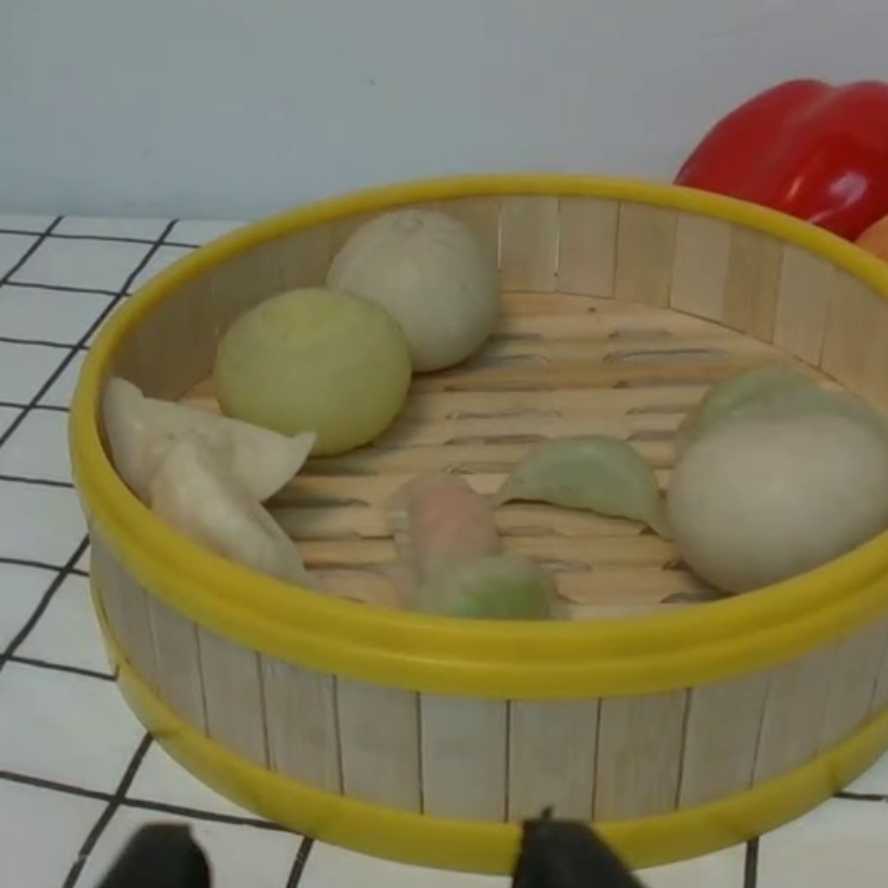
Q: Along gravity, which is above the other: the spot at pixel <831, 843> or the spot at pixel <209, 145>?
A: the spot at pixel <209, 145>
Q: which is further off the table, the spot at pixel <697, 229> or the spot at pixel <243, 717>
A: the spot at pixel <697, 229>
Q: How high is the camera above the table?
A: about 10.1 in
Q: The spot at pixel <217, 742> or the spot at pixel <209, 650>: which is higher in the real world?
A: the spot at pixel <209, 650>
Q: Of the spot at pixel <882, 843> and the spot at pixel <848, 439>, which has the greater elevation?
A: the spot at pixel <848, 439>
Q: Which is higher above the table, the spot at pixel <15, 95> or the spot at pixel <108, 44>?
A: the spot at pixel <108, 44>
